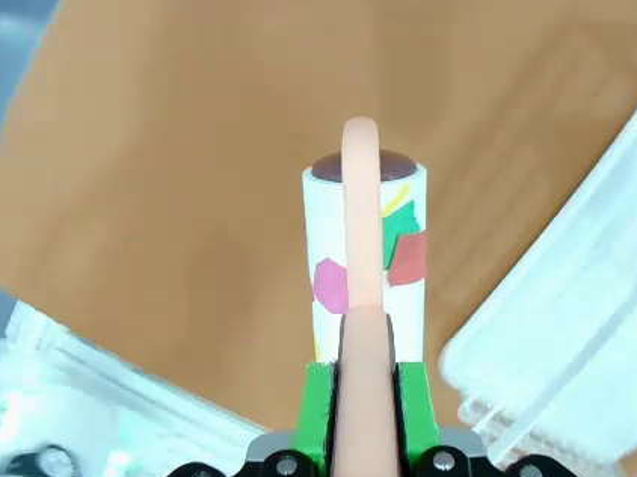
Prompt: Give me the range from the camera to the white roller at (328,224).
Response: 6.7 inches

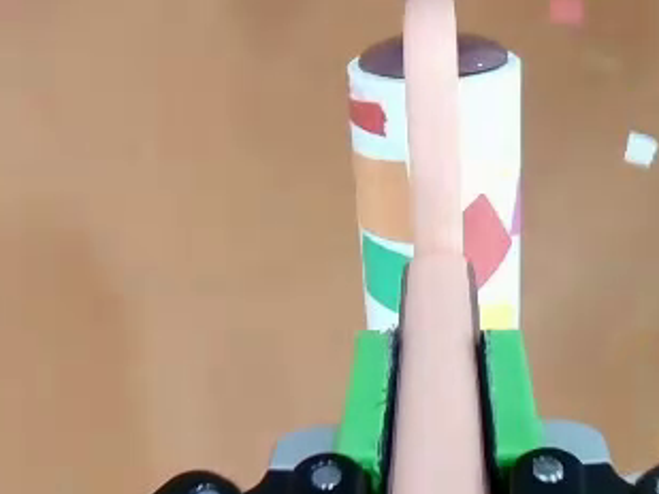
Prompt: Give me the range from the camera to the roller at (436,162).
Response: 5.8 inches

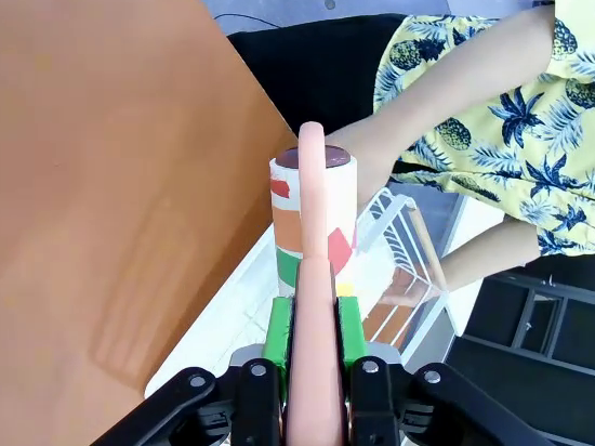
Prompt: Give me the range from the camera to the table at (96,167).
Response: 14.4 inches

